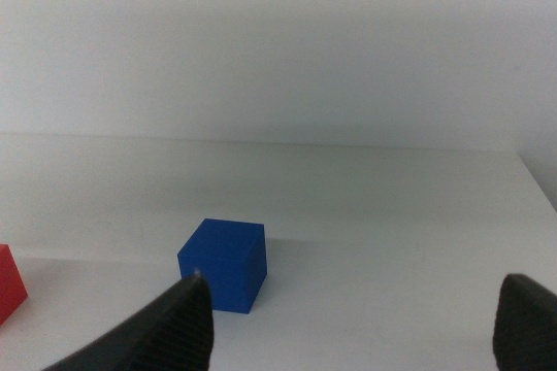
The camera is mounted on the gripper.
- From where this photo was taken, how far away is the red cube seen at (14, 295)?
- 354 mm.
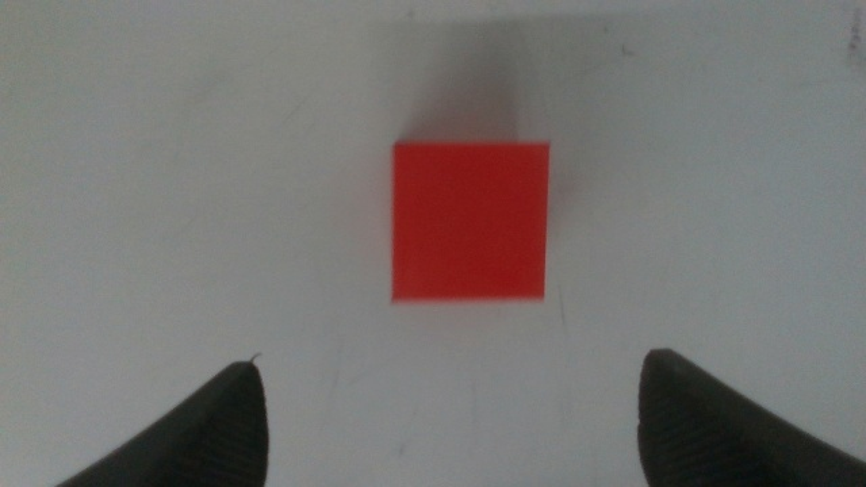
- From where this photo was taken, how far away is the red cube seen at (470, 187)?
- 190 mm.
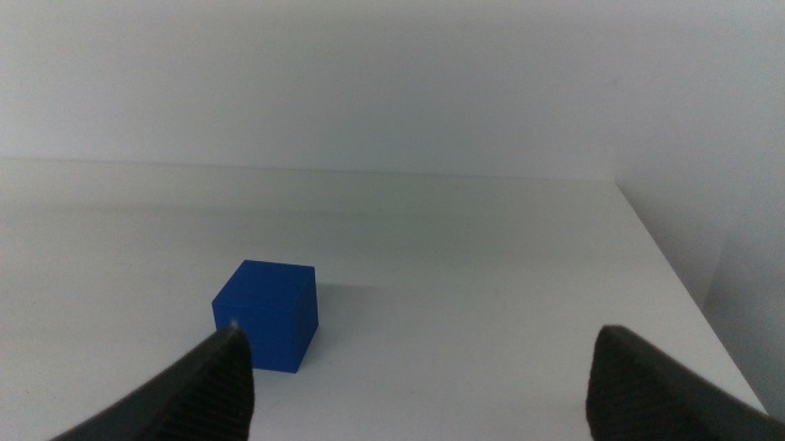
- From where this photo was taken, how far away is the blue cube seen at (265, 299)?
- 344 mm.
